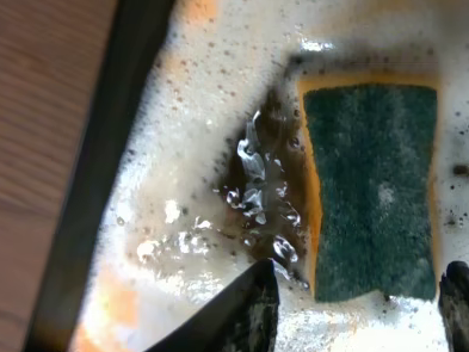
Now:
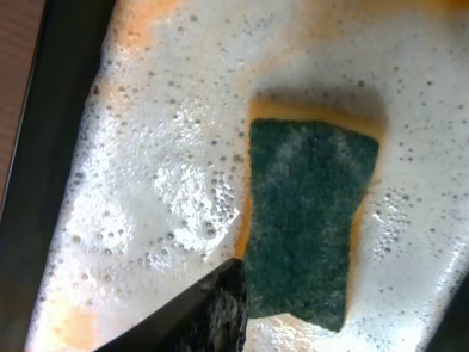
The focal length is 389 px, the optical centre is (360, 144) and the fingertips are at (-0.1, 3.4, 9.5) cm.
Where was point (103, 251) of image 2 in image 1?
[147, 231]
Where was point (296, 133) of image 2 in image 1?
[350, 97]
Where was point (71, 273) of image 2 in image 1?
[117, 253]
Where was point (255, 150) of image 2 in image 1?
[313, 123]
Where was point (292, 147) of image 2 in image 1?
[350, 113]
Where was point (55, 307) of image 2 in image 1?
[104, 283]
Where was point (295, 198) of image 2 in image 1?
[361, 167]
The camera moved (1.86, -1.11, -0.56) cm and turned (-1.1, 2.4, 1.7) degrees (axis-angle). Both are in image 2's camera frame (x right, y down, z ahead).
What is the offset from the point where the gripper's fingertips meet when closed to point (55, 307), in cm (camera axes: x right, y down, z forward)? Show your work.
Match in image 1: (104, 283)
Lens distortion: small
With the camera's turn undone = (104, 283) rotated by (1.1, -2.4, -1.7) degrees = (86, 286)
Shift in x = 86 - 55 = 31 px
Pixels from centre = 86 - 360 = -274 px
Depth = (focal length * move right - pixels from centre * move ahead) / shift = (389 * 1.86 - (-274) * (-0.56)) / 31 = (723.54 - 153.44) / 31 = 570.1 / 31 = 18.4 cm
Right of the camera ≈ -14.6 cm
Down from the camera ≈ 7.8 cm
Offset = (right, down, depth) - fingertips = (-14.6, 7.8, 18.4) - (-0.1, 3.4, 9.5) = (-14.5, 4.4, 8.9) cm
Is that point where the fingertips would close? no
